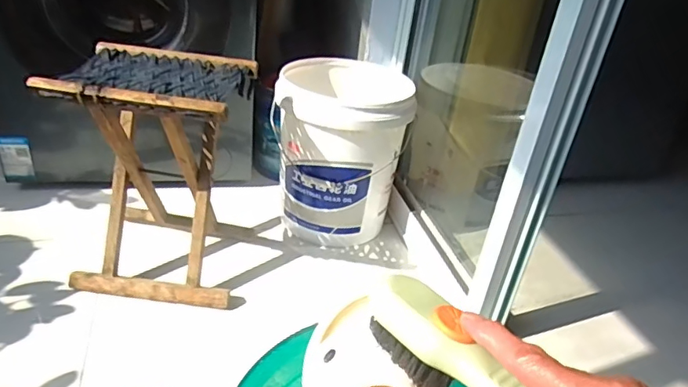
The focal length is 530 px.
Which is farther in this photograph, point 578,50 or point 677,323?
point 677,323

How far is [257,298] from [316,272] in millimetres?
141

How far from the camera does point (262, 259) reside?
1184 millimetres

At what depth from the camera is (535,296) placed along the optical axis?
1.165 meters

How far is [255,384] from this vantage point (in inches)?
26.25

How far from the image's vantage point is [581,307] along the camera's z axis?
1.181 m

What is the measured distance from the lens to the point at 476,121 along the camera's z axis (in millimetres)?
1272

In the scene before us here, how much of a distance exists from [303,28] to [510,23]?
0.608m

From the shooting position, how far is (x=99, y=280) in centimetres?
102.1

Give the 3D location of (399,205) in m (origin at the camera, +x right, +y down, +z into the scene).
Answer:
(0.140, 0.031, 1.334)

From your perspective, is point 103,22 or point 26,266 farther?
point 103,22

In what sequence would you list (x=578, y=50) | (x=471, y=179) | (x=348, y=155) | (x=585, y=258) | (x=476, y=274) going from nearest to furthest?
(x=578, y=50) → (x=476, y=274) → (x=348, y=155) → (x=471, y=179) → (x=585, y=258)

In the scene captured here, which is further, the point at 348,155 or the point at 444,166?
the point at 444,166

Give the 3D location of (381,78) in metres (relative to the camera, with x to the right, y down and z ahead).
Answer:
(0.090, -0.278, 1.276)

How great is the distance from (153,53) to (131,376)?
600mm

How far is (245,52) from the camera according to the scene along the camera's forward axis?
1.227 m

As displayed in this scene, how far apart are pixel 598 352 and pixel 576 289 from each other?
0.171 m

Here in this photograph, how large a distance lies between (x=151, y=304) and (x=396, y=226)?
23.96 inches

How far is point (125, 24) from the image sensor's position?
137.5 centimetres

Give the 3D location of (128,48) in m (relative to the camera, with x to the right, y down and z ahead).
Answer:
(-0.422, -0.283, 1.030)

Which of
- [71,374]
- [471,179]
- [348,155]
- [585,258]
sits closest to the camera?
[71,374]

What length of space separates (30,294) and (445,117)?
3.232ft

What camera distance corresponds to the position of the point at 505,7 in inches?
48.42
